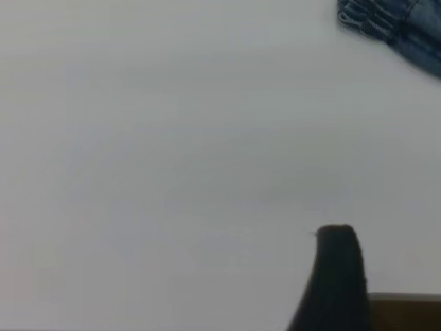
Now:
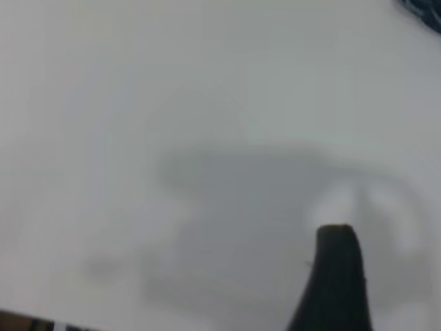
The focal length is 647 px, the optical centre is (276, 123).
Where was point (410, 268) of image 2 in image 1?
[411, 218]
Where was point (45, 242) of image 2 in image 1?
[98, 258]
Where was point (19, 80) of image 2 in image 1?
[64, 141]
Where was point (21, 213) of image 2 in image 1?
[75, 239]
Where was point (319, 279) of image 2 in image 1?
on the gripper
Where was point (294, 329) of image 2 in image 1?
on the gripper
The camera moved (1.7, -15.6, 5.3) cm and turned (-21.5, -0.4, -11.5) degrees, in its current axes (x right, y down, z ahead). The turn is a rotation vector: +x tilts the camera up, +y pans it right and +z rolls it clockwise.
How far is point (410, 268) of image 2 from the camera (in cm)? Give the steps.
Same point in image 1: (411, 218)
Lens distortion: small
With the camera's turn undone = (411, 218) rotated by (21.5, 0.4, 11.5) degrees = (420, 0)
Parallax in y = 0 - 268 = -268 px
Pixels from centre = 0 - 123 = -123 px
Depth = (focal length · move down - pixels from centre · move ahead) / parallax = (647 · (-15.6) - (-123) · 5.3) / (-268) = (-10093.2 - (-651.9)) / (-268) = -9441.3 / (-268) = 35.2 cm
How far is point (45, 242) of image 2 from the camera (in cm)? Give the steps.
Same point in image 1: (98, 258)
Lens distortion: small
With the camera's turn undone = (98, 258) rotated by (21.5, 0.4, 11.5) degrees = (104, -24)
Parallax in y = -24 - 242 = -266 px
Pixels from centre = -24 - 123 = -147 px
Depth = (focal length · move down - pixels from centre · move ahead) / parallax = (647 · (-15.6) - (-147) · 5.3) / (-266) = (-10093.2 - (-779.1)) / (-266) = -9314.1 / (-266) = 35.0 cm
